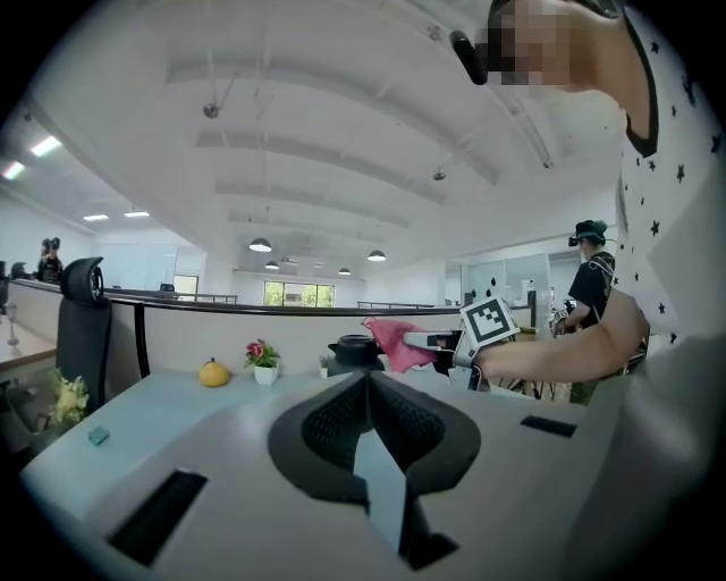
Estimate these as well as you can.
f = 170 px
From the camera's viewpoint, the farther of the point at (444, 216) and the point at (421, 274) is the point at (421, 274).
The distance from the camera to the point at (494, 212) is 2.94 m.
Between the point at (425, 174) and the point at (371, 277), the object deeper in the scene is the point at (371, 277).
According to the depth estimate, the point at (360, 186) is 3.62 m from the camera.
